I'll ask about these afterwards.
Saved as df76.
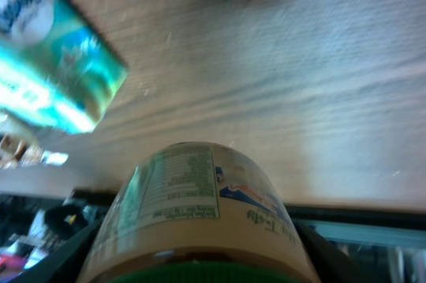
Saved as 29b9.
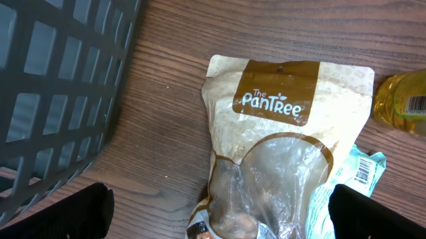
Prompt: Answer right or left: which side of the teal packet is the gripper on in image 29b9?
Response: left

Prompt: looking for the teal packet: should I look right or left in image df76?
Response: left

